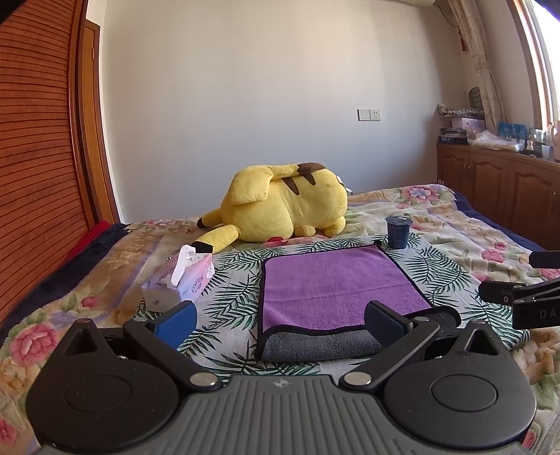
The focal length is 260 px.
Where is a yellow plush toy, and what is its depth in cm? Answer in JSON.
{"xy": [284, 206], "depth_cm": 72.8}
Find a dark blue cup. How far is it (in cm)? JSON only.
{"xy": [398, 231], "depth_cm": 56.3}
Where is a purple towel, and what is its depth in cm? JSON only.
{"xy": [333, 280], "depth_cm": 47.7}
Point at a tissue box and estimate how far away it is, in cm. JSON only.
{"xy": [182, 284], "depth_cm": 41.5}
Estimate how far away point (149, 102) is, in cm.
141.9
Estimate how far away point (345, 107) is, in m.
1.537
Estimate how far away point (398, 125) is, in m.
1.583
